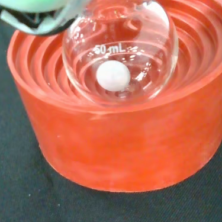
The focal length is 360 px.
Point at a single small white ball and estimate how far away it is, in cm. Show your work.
Position in the image: (113, 76)
Edge pixels: (96, 76), (129, 76)
Size in pixels = 129 - 96 = 33 px
Real size ≈ 1.3 cm
Depth = focal length · real size / size in pixels = 360 · 1.3 / 33 = 14.2 cm
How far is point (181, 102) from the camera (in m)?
0.121
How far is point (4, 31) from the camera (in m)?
0.265
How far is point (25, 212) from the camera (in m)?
0.156
